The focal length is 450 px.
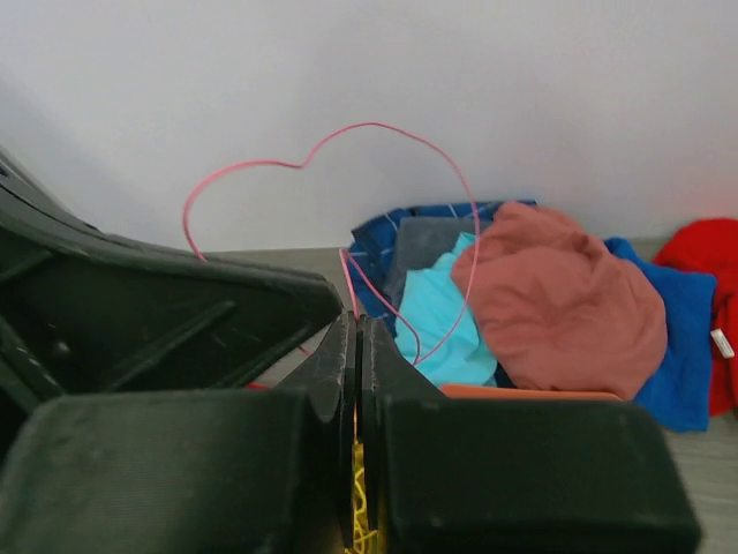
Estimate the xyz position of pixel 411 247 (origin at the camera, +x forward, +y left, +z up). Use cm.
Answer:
(58.3, -5.2, 3.7)

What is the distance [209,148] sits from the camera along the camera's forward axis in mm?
615

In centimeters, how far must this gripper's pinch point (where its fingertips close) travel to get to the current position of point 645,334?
39.9

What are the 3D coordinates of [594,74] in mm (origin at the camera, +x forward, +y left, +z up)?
(443, -221, 200)

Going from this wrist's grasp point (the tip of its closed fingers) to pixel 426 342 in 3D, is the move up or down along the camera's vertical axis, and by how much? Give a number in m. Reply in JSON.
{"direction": "down", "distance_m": 0.056}

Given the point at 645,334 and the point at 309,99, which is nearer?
the point at 645,334

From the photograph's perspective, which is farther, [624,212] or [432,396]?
[624,212]

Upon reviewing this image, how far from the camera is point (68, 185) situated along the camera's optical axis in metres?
0.739

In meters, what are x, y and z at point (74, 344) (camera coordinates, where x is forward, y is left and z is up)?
(0.126, 0.084, -0.019)

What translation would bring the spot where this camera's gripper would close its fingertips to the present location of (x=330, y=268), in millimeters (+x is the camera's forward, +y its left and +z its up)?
(564, 61, 31)

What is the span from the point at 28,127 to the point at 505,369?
2.401 feet

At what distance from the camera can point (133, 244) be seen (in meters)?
0.132

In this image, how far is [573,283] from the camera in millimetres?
455

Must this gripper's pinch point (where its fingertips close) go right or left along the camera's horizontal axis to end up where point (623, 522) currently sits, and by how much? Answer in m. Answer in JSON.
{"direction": "right", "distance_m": 0.019}

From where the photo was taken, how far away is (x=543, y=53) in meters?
0.436

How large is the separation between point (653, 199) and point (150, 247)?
589 millimetres

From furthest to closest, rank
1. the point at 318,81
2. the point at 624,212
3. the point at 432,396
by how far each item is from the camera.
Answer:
the point at 624,212 → the point at 318,81 → the point at 432,396

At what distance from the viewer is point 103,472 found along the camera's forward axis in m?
0.031

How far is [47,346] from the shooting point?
0.117 metres

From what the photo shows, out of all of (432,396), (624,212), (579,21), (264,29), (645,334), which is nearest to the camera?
(432,396)

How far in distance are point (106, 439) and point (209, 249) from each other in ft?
2.716

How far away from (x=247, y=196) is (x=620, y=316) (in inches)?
20.47

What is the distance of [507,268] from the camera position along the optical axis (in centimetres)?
47.2

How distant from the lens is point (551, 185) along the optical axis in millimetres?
560

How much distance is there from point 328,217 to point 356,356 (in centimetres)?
58.2

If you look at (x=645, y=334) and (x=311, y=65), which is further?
(x=311, y=65)

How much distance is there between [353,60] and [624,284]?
0.365 meters
